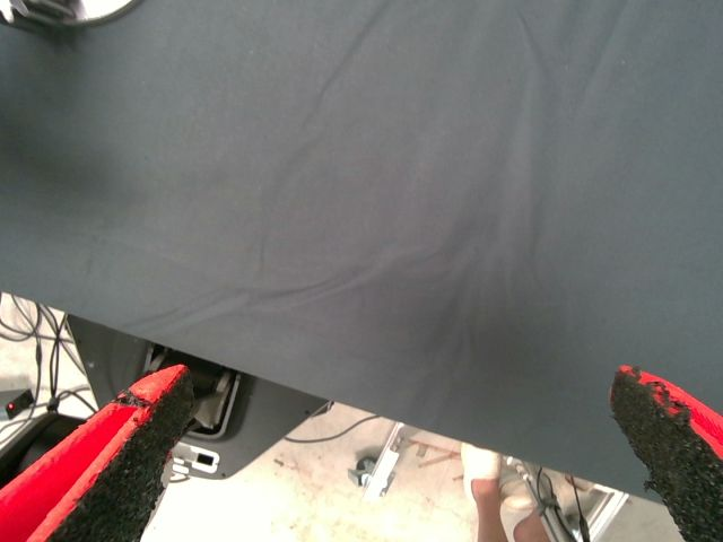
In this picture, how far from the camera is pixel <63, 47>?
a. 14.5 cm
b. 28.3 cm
b
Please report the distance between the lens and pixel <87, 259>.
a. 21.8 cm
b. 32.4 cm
b
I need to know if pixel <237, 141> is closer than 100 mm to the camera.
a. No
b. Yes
a
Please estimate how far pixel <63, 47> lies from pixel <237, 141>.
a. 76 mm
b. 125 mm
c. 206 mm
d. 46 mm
b
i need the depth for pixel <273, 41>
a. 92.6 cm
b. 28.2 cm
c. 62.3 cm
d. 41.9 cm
b
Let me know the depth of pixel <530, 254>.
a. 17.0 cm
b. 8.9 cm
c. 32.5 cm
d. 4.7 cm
c
